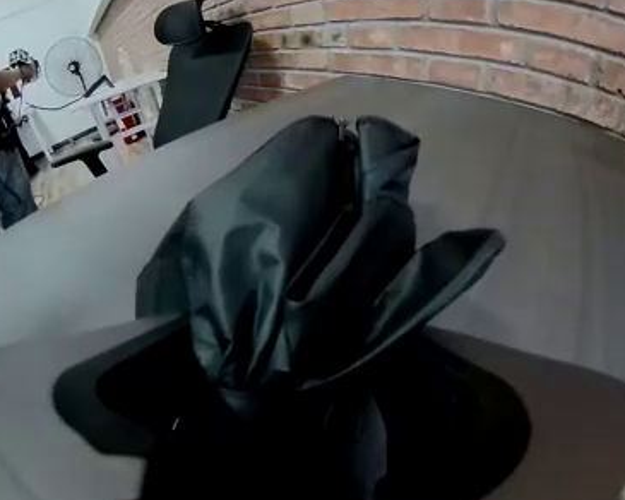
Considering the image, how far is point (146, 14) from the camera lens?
0.907 m

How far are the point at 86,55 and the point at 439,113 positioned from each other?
4.040 m

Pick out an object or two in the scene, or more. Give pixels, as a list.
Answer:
- umbrella (307,247)

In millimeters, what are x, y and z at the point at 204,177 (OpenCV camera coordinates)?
(-111, -72, 243)

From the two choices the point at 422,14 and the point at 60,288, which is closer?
the point at 60,288

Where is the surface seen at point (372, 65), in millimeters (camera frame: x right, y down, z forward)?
(140, -389, 463)

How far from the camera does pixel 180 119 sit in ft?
2.377

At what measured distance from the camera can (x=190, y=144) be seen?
0.307 meters

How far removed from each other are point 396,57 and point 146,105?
1.534 metres

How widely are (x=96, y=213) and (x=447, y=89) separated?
0.573 meters

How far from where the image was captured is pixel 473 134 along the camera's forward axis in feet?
0.885

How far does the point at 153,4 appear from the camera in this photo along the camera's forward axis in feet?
2.659

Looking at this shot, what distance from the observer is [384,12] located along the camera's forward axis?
36.6cm

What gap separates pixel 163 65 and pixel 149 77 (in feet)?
0.586

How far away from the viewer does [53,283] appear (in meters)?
0.152

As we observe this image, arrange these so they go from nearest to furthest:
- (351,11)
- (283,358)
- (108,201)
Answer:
(283,358) < (108,201) < (351,11)

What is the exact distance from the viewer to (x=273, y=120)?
1.117 ft

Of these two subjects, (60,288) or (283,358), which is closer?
(283,358)
